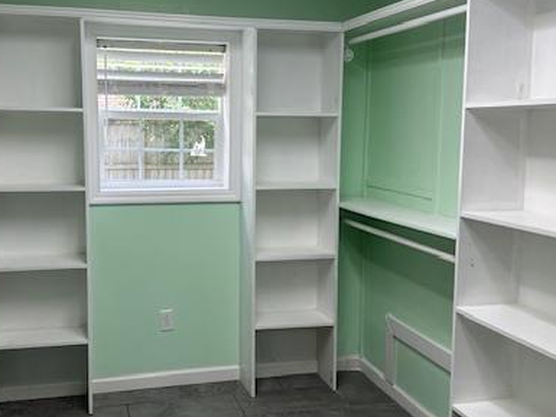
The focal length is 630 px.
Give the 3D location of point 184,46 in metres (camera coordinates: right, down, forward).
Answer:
(-0.56, -0.97, 3.73)

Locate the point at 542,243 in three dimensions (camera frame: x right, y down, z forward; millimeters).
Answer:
(1051, 137, 2598)

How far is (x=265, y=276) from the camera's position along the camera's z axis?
13.1ft

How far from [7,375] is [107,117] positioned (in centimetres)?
162

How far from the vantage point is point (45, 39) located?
11.3 feet

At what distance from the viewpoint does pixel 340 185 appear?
13.3 ft

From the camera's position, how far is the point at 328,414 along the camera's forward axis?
3557mm

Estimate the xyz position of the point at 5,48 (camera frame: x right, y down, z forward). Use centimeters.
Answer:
(-151, -89, 339)

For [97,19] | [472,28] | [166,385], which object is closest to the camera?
[472,28]

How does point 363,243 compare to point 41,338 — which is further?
point 363,243

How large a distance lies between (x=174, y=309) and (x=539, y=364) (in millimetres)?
2069

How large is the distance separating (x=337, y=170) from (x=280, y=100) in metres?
0.58

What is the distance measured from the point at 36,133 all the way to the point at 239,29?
1.29 m

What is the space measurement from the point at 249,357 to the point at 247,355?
32 millimetres

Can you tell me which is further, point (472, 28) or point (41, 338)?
point (41, 338)

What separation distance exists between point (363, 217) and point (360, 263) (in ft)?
1.13

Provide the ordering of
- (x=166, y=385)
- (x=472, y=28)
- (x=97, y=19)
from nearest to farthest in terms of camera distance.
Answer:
1. (x=472, y=28)
2. (x=97, y=19)
3. (x=166, y=385)

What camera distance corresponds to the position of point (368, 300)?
4.14 m

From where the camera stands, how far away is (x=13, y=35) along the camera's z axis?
133 inches

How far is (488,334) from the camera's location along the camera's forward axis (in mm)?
2751

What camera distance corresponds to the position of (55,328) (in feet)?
11.8

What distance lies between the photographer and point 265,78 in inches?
152
